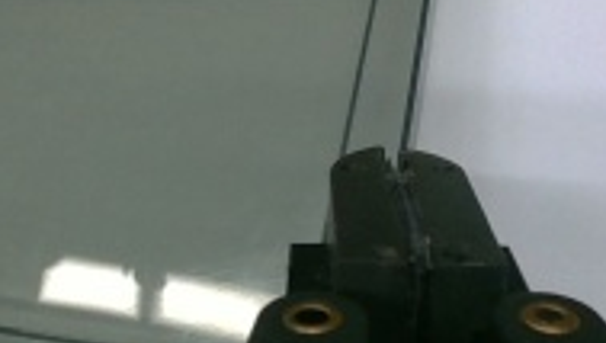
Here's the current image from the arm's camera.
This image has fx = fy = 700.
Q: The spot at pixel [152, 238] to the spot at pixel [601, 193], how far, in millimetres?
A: 96 millimetres
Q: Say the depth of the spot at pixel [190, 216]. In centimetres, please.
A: 15.8 centimetres
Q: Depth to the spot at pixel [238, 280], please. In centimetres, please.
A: 14.2 centimetres
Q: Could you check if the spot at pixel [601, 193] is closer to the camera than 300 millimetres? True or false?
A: True
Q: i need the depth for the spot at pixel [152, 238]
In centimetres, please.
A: 15.7 centimetres
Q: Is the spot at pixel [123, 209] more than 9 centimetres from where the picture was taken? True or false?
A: True
